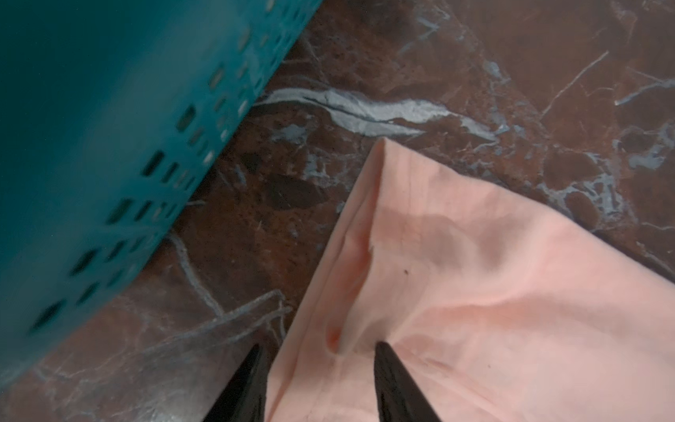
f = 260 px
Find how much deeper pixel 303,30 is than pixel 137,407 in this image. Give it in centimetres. My estimate is 2.9 cm.
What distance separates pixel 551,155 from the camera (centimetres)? Around 14.2 cm.
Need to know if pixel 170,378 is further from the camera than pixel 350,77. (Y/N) N
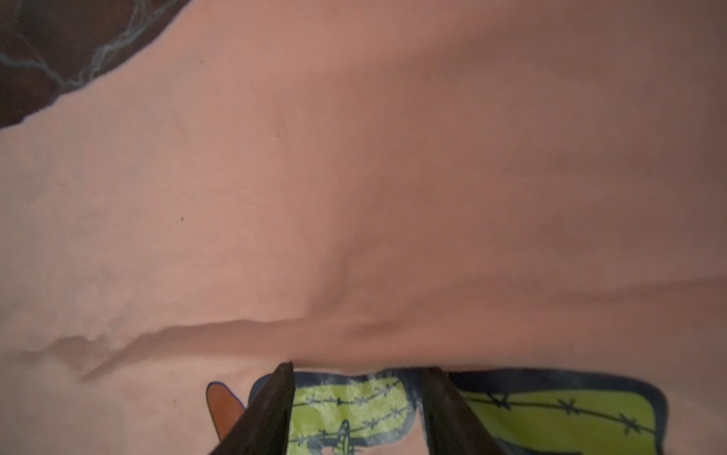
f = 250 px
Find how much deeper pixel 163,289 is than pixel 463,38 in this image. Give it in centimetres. My estimate is 4.1 cm.
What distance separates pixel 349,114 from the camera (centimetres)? Around 9.4 cm.
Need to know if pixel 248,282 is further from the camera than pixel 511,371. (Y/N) Y
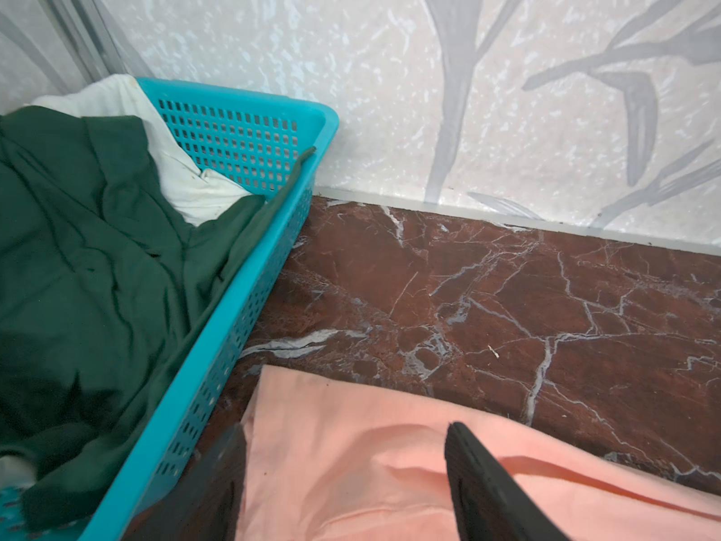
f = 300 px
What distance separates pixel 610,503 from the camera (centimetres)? Around 19.7 cm.
